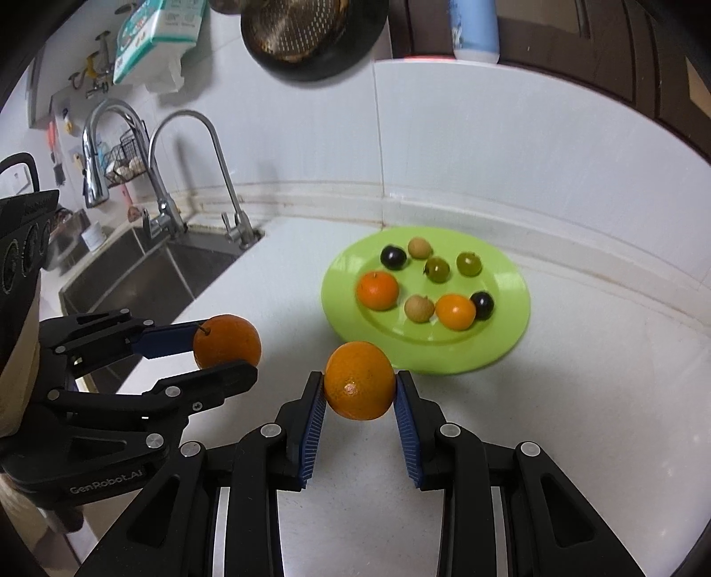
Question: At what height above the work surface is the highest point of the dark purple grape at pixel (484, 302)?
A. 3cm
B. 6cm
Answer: A

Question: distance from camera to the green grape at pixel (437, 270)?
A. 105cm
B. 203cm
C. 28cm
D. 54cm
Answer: C

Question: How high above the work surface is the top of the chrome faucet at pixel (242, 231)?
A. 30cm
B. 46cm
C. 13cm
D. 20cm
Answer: D

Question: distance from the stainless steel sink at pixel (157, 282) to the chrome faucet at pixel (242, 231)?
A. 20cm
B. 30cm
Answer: A

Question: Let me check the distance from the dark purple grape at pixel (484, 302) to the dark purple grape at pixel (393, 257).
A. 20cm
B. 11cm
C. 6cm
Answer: B

